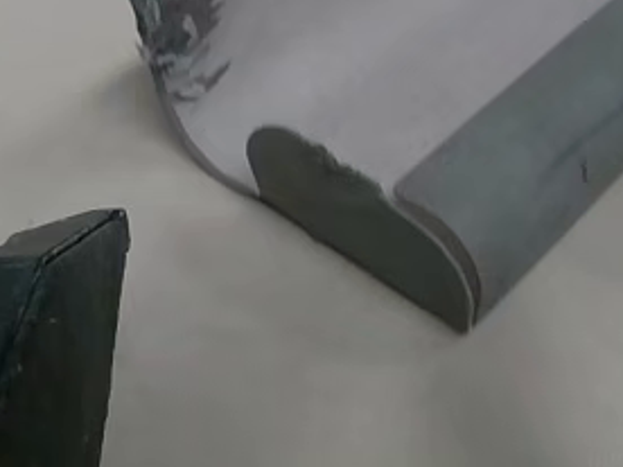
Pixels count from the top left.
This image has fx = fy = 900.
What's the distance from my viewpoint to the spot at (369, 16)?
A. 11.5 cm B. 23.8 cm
B
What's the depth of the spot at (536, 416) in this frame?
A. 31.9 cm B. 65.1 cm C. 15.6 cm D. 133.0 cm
C
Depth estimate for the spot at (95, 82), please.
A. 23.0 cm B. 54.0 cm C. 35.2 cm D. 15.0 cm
A
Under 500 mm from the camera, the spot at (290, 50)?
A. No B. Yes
B
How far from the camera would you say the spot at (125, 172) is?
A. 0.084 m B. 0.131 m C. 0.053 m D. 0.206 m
D
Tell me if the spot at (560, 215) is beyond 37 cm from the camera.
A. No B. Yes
A
